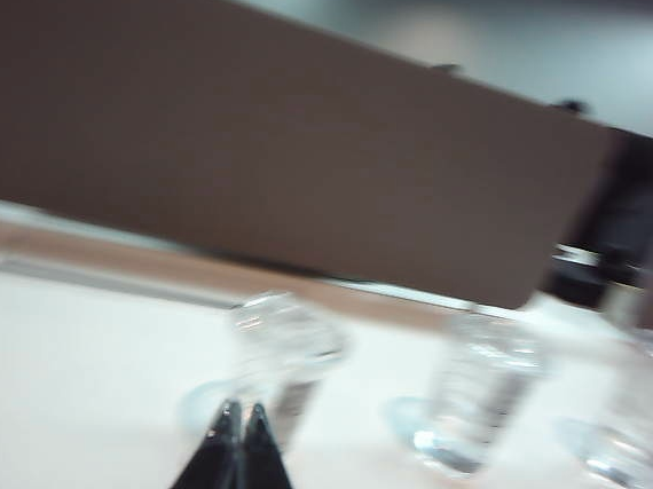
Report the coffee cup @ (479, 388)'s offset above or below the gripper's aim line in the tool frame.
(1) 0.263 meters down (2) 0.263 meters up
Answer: (1) 0.263 meters down
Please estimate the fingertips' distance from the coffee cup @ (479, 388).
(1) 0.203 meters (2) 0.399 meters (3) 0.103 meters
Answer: (2) 0.399 meters
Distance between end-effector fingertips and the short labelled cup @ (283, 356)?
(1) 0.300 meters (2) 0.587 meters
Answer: (1) 0.300 meters
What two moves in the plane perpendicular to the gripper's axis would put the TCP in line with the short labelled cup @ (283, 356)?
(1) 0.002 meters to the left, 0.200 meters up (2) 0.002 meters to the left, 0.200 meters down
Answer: (2) 0.002 meters to the left, 0.200 meters down
